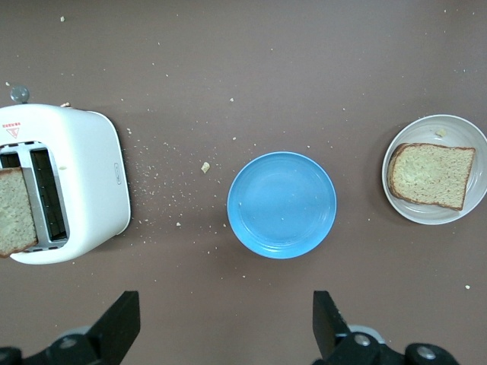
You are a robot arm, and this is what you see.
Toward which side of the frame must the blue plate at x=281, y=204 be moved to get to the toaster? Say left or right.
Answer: left
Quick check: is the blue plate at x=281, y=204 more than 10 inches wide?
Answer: nope
